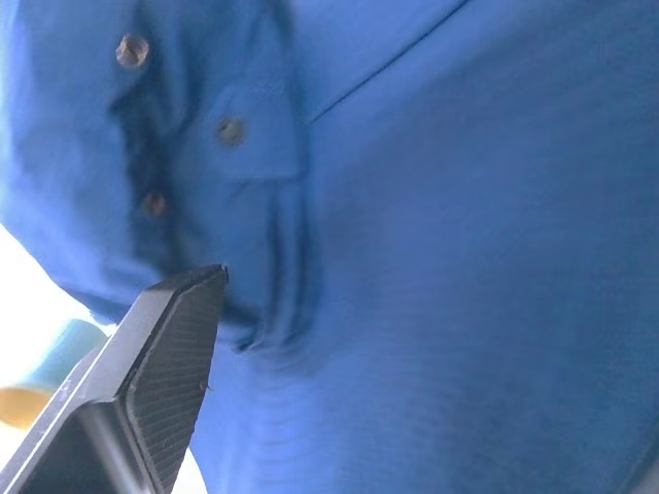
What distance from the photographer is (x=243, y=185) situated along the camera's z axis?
124mm

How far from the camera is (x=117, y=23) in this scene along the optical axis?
0.106m

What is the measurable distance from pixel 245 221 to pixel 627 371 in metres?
0.106

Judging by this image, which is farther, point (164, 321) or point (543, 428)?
point (543, 428)

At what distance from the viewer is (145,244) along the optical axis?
116 mm

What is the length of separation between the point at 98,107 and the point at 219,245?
0.049m

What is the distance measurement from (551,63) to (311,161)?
0.066 meters

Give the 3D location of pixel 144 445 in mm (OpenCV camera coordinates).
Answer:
(-29, 31, 63)

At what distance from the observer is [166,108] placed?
116mm

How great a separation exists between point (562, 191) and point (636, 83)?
2.6cm

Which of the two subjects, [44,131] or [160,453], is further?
[44,131]

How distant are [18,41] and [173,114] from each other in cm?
3.9

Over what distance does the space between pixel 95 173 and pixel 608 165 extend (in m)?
0.128

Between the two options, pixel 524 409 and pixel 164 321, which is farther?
pixel 524 409

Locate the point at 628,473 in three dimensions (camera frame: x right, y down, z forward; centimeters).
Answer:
(7.1, 5.4, 9.6)

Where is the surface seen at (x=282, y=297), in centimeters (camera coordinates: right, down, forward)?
(-1.4, 1.5, 12.5)

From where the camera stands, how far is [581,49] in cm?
8.9

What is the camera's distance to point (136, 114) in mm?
112

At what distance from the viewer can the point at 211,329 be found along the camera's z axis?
0.092m

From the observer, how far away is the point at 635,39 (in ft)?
0.272

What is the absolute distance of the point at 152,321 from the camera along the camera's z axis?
0.070m
